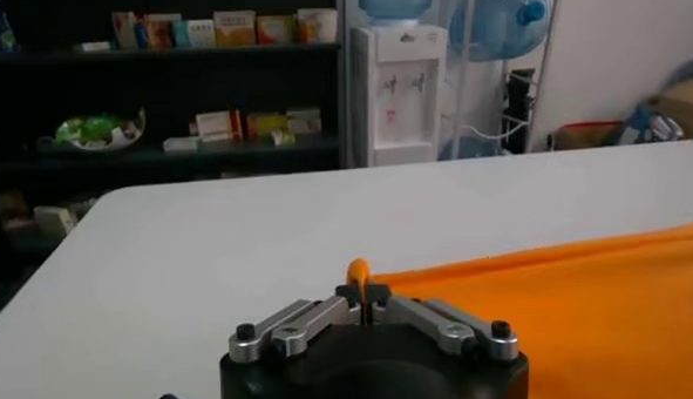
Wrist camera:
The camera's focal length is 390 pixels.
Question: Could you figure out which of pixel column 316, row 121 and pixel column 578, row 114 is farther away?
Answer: Pixel column 578, row 114

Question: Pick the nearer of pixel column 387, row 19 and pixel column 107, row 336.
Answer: Pixel column 107, row 336

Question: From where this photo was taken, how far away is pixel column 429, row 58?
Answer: 1.36 m

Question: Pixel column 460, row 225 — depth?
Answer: 0.39 m

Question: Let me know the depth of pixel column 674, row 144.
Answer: 0.56 m

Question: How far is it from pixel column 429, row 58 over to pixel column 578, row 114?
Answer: 1.14 m

